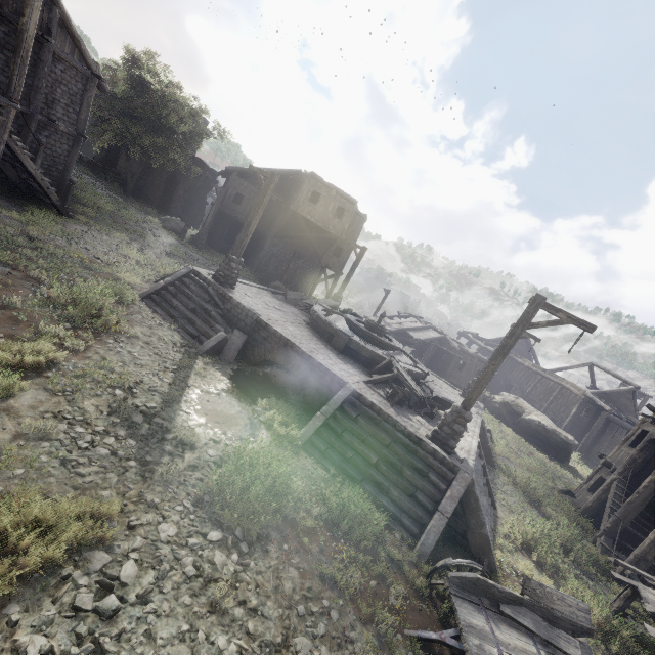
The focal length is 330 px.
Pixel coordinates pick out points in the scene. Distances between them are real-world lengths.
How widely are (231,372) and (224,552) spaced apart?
5896 mm

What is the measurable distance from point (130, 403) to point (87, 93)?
59.2 ft

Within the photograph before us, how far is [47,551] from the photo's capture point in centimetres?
370

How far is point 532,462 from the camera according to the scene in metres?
18.0

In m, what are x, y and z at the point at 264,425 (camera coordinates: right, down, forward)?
(-1.64, 2.54, 8.51)

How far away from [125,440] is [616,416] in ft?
124

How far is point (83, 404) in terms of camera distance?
607 centimetres

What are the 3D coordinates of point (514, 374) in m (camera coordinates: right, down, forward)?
(21.12, 5.27, 37.03)

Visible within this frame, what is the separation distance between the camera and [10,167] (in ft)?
48.0

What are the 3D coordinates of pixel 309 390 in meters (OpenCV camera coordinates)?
(-0.56, 1.97, 10.23)

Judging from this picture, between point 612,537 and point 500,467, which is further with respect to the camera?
point 500,467

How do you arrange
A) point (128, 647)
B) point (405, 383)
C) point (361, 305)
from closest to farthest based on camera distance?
point (128, 647) → point (405, 383) → point (361, 305)

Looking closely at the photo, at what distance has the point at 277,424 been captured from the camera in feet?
27.3

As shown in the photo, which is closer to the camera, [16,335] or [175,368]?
[16,335]

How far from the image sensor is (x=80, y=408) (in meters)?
5.95

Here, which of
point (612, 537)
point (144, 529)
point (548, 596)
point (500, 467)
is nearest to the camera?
point (144, 529)

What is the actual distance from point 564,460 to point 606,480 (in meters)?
10.5

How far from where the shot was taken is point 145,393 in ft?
23.8

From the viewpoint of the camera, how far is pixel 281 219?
1083 inches

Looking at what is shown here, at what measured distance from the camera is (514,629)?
5555 millimetres

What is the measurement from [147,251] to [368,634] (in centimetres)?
1885

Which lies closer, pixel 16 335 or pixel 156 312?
pixel 16 335

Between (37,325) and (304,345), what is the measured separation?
277 inches
